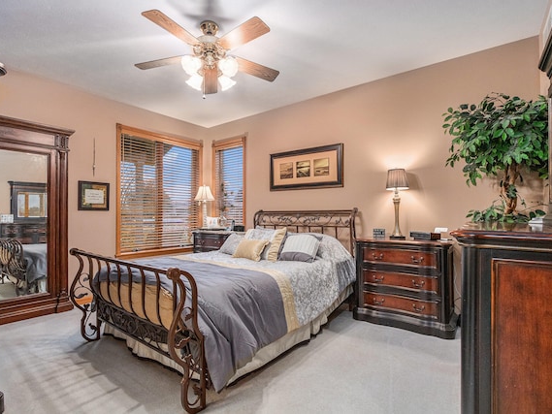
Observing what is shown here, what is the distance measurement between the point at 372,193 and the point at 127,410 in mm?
3310

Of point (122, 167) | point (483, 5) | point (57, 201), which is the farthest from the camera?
point (122, 167)

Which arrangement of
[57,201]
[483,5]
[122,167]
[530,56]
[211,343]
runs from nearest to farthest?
1. [211,343]
2. [483,5]
3. [530,56]
4. [57,201]
5. [122,167]

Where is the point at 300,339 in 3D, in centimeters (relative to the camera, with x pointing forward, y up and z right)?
(278, -124, 22)

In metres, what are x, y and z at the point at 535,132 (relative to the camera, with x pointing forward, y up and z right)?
(2.28, 0.56, 1.95)

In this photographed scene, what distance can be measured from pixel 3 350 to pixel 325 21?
13.5 feet

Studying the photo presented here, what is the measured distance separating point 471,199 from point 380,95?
164cm

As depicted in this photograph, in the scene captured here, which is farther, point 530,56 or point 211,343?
point 530,56

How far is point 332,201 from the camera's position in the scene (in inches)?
165

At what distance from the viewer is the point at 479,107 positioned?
9.78 feet

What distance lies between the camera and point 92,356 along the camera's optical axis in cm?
252

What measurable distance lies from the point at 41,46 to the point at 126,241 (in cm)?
272

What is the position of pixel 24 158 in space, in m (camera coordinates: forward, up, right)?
(3.45, 0.58, -2.98)

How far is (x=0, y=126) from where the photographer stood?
3.24 m

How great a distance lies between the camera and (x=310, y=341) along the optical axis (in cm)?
289

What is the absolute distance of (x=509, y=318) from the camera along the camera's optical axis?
1.05 m

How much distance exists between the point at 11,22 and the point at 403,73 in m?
4.01

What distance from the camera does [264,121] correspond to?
16.1 feet

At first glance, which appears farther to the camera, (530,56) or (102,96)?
(102,96)

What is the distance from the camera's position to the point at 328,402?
1.93 m

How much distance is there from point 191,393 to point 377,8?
3276 millimetres

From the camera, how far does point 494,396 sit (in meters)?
1.08

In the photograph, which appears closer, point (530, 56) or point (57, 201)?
point (530, 56)
